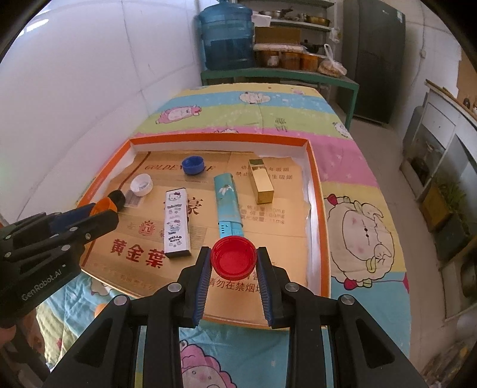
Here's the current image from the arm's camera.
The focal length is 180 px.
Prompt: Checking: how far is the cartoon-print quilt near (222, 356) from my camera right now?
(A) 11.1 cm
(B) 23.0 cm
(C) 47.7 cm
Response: A

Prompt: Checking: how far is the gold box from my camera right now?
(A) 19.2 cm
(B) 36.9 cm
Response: A

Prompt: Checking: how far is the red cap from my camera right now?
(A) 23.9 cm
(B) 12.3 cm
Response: B

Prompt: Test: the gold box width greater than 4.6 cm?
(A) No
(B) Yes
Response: A

